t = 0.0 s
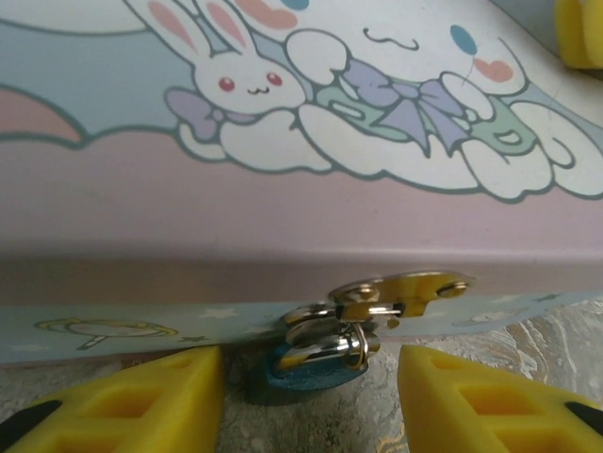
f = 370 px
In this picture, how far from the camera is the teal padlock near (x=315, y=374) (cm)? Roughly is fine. 8 centimeters
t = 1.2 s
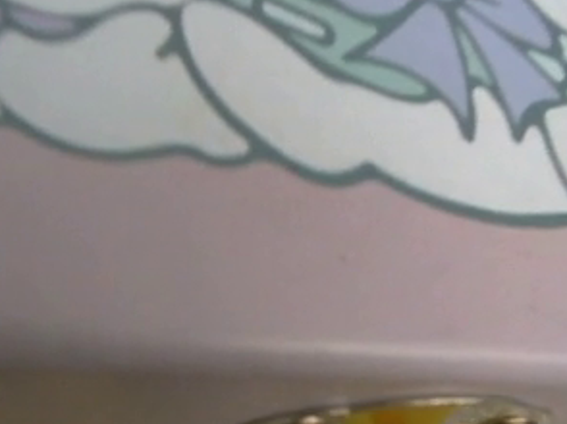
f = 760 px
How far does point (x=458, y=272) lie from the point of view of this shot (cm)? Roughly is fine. 5 centimeters
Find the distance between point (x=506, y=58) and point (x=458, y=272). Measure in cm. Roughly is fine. 2 centimeters
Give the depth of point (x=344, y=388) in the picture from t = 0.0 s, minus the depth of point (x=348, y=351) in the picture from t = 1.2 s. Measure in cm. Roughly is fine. 6 centimeters
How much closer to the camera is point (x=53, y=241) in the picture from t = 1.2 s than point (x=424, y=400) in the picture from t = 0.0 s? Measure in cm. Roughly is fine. 3 centimeters
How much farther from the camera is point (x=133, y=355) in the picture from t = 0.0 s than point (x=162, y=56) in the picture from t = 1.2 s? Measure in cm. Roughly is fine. 4 centimeters
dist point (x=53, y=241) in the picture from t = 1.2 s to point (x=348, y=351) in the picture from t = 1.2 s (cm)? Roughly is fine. 2 centimeters
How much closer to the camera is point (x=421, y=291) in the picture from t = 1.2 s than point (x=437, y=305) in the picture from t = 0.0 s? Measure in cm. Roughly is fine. 3 centimeters
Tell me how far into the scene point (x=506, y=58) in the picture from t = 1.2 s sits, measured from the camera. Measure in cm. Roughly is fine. 6 centimeters
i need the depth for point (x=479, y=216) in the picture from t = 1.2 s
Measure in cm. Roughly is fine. 5 centimeters
